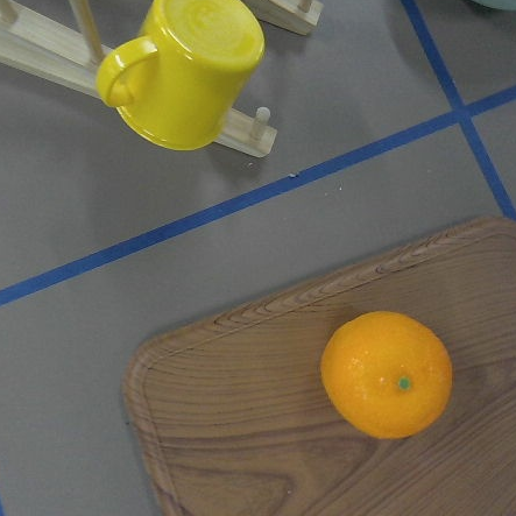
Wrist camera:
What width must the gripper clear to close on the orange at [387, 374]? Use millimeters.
73 millimeters
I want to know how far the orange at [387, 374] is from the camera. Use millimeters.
305 millimeters
